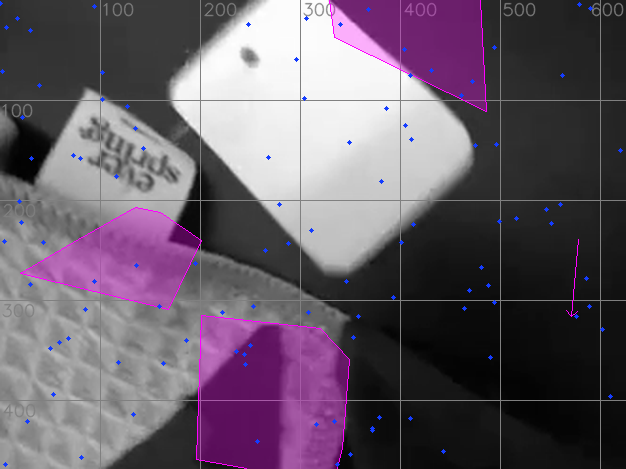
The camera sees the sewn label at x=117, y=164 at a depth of 108 mm.
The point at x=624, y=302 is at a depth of 96 mm.
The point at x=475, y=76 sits 99 mm from the camera.
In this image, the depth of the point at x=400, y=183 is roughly 102 mm.
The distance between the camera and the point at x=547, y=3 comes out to 97 mm.
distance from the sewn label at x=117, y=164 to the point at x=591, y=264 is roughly 80 mm
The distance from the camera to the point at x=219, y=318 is 109 mm.
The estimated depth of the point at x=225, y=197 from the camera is 108 mm.
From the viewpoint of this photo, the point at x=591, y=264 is 97 mm away.
